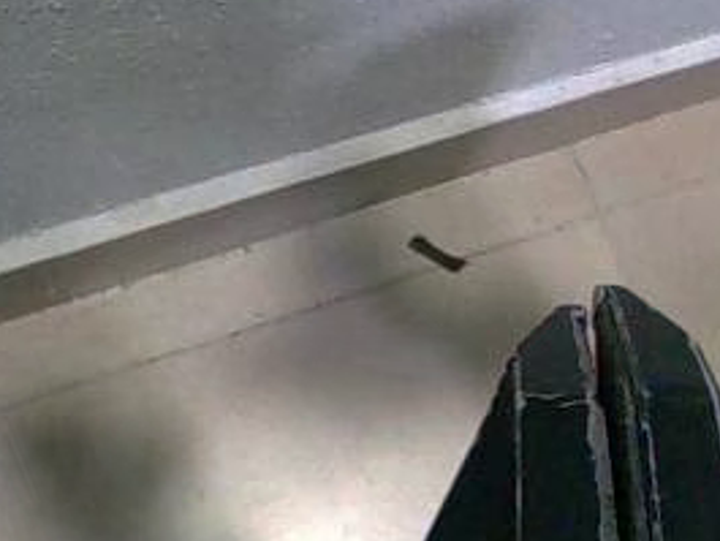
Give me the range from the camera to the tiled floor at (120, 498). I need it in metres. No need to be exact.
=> 0.69 m
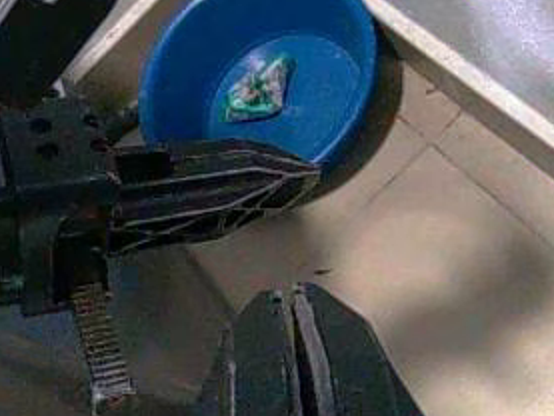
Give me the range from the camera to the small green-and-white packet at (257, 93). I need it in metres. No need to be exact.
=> 0.91 m
